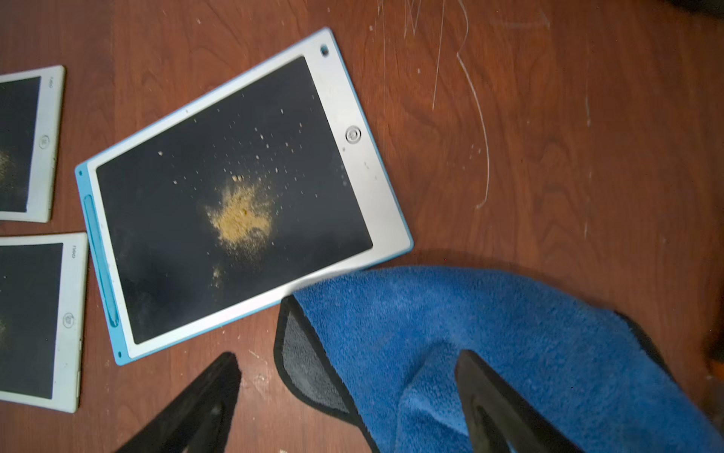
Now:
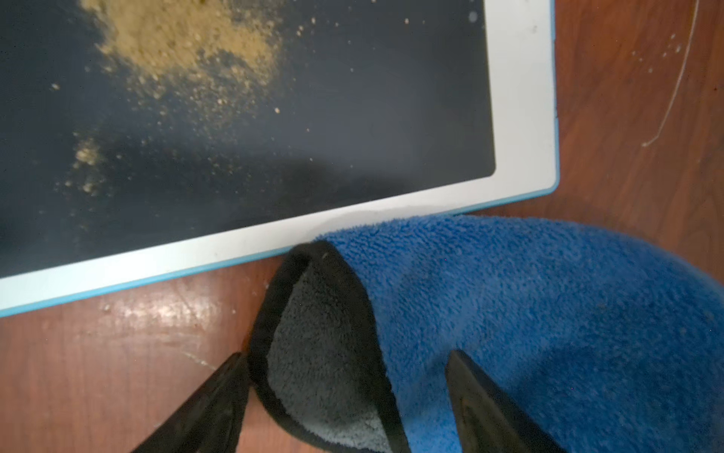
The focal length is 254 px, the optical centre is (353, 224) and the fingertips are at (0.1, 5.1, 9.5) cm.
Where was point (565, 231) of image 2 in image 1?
[405, 271]
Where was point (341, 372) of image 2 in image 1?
[313, 360]
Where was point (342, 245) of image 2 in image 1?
[300, 295]
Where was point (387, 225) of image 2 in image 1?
[317, 283]
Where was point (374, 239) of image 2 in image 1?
[310, 290]
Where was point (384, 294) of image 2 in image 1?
[319, 316]
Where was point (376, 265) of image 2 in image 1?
[312, 302]
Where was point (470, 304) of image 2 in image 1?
[368, 317]
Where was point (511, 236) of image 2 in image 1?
[375, 279]
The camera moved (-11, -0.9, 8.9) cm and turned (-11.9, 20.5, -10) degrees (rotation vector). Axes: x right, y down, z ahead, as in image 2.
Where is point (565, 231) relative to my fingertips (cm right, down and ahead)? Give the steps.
Same point in image 1: (405, 271)
Lens distortion: small
With the camera's turn undone = (405, 271) rotated by (11.9, -20.5, 10) degrees = (309, 218)
Shift in x = 309 - 565 = -256 px
Pixels from centre = 309 - 353 = -44 px
Depth = (focal length * move right - pixels from centre * move ahead) / shift = (254 * (-11) - (-44) * 8.9) / (-256) = (-2794 - (-391.6)) / (-256) = -2402.4 / (-256) = 9.4 cm
Right of the camera = (x - centre x) * depth / focal length = (565 - 353) * 9.4 / 254 = 7.8 cm
Down from the camera = (y - centre y) * depth / focal length = (231 - 224) * 9.4 / 254 = 0.3 cm
Offset = (right, down, depth) - fingertips = (7.8, 0.3, 9.4) - (0.1, 5.1, 9.5) = (7.7, -4.8, -0.1) cm
Would the fingertips close on that exact spot? no
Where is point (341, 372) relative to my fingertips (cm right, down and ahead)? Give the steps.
Same point in image 1: (313, 360)
Lens distortion: small
With the camera's turn undone = (313, 360) rotated by (11.9, -20.5, 10) degrees = (197, 295)
Shift in x = 197 - 341 = -144 px
Pixels from centre = 197 - 353 = -156 px
Depth = (focal length * move right - pixels from centre * move ahead) / shift = (254 * (-11) - (-156) * 8.9) / (-144) = (-2794 - (-1388.4)) / (-144) = -1405.6 / (-144) = 9.8 cm
Right of the camera ≈ -0.5 cm
Down from the camera ≈ 5.3 cm
Offset = (right, down, depth) - fingertips = (-0.5, 5.3, 9.8) - (0.1, 5.1, 9.5) = (-0.6, 0.2, 0.3) cm
Would the fingertips close on that exact spot? yes
